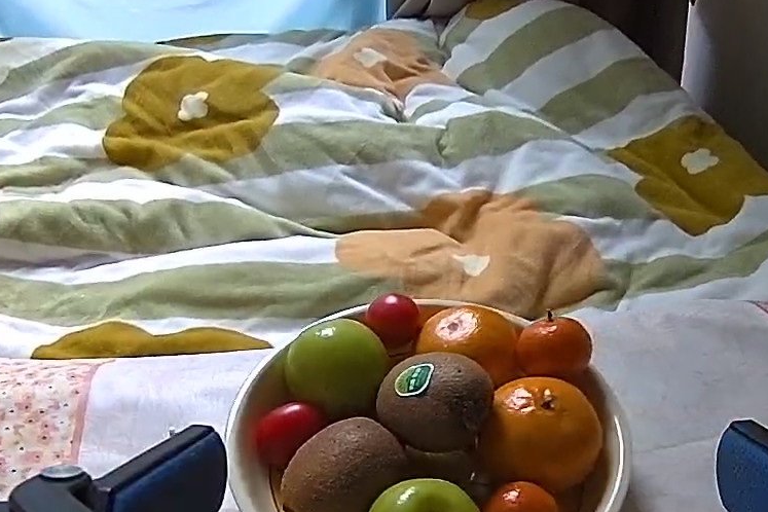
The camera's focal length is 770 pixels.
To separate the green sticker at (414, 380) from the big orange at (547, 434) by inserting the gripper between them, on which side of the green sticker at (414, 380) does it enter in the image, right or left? right
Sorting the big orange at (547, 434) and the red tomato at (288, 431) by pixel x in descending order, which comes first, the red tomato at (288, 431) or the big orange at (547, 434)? the big orange
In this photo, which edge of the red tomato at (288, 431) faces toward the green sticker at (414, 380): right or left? right
